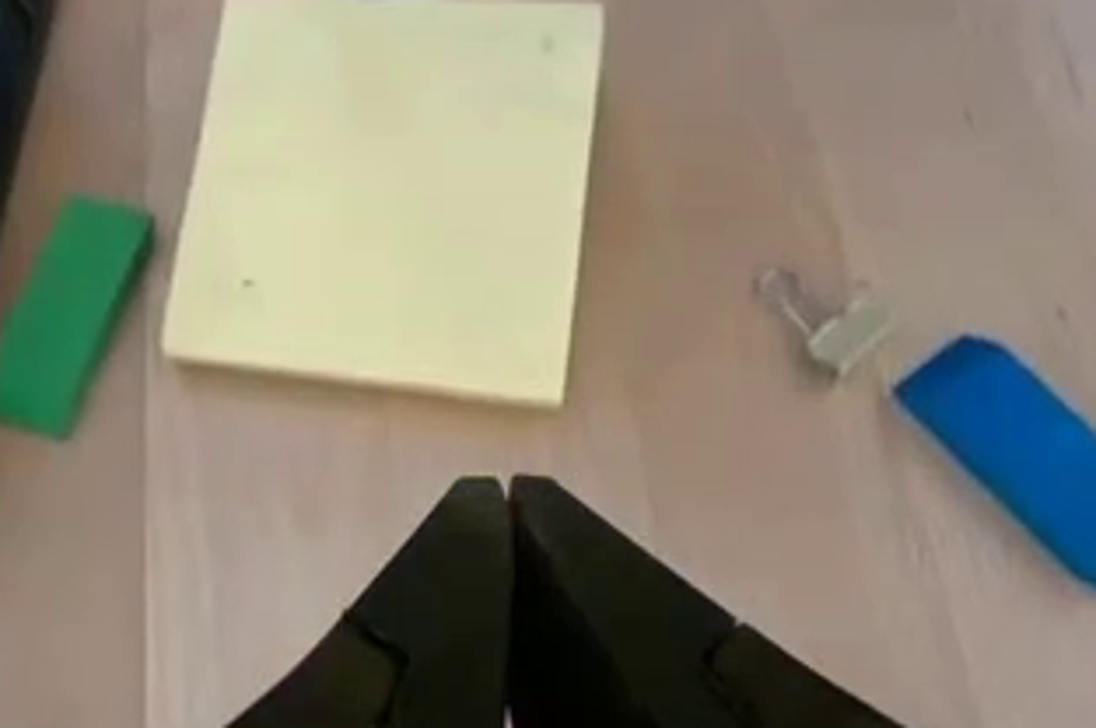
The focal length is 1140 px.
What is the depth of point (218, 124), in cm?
22.7
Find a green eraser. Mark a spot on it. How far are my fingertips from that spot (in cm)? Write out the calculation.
Where the fingertips would meet: pixel (505, 529), depth: about 11.0 cm
Green eraser: pixel (57, 330), depth: about 22.8 cm
Forward = object depth - fingertip depth = 22.8 - 11.0 = 11.8 cm
Right of the fingertips: about -7.9 cm
Down from the fingertips: about -1.9 cm
Straight-line distance = sqrt(forward^2 + right^2 + down^2) = sqrt(11.8^2 + (-7.9)^2 + (-1.9)^2) = 14.3 cm
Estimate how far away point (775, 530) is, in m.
0.203
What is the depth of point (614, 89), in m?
0.246
